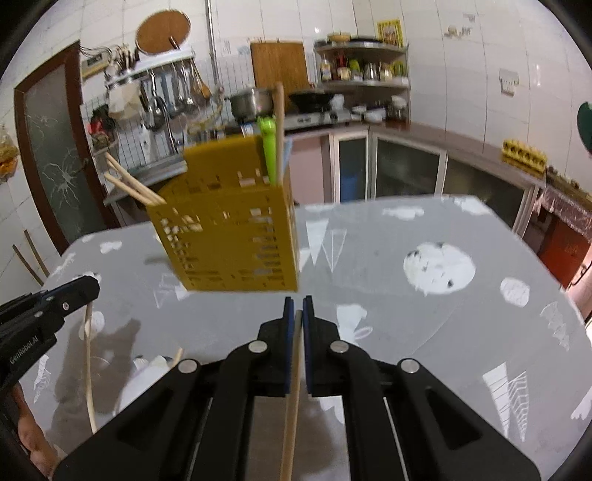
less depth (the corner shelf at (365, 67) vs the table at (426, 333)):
the table
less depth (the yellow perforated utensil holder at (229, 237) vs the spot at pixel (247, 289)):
the yellow perforated utensil holder at (229, 237)
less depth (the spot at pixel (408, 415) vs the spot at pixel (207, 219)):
the spot at pixel (408, 415)
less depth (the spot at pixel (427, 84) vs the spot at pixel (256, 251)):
the spot at pixel (256, 251)
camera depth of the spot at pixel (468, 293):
21.8 centimeters
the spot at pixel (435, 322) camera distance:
19.9 centimeters
